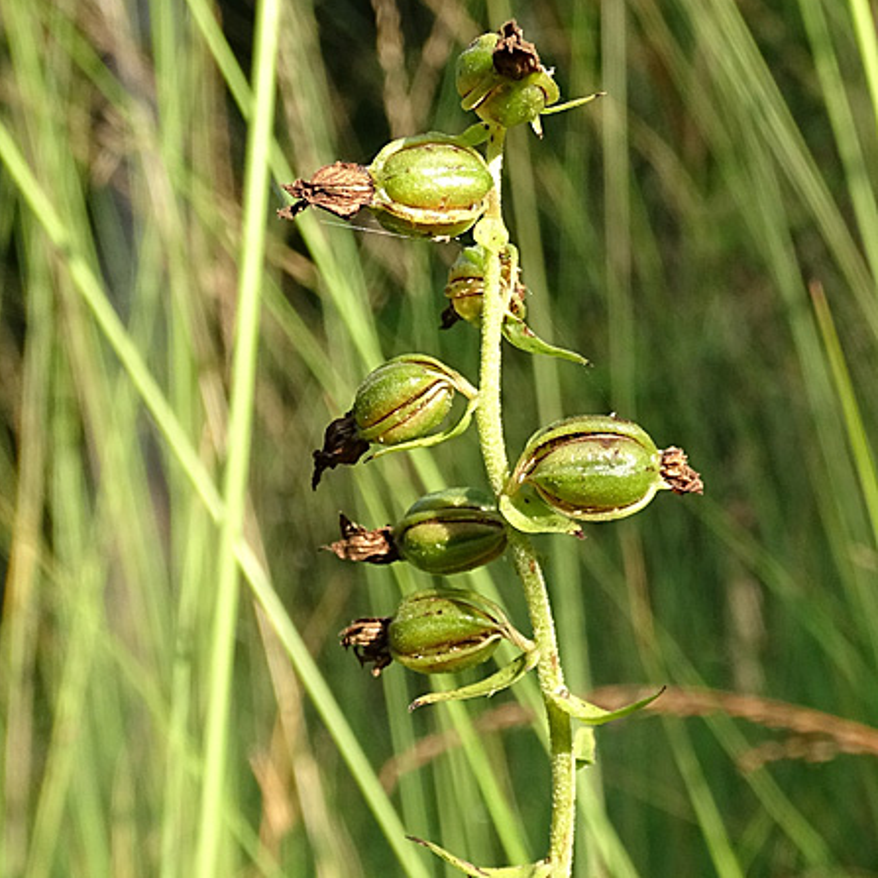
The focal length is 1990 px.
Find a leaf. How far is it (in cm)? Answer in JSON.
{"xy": [484, 684], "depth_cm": 16.5}
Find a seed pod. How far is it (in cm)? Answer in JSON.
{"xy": [600, 468], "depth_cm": 17.0}
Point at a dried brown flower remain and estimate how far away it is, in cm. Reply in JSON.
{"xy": [332, 191], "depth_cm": 17.9}
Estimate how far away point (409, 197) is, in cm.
17.4
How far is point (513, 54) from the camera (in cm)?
16.9
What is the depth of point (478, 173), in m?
0.17
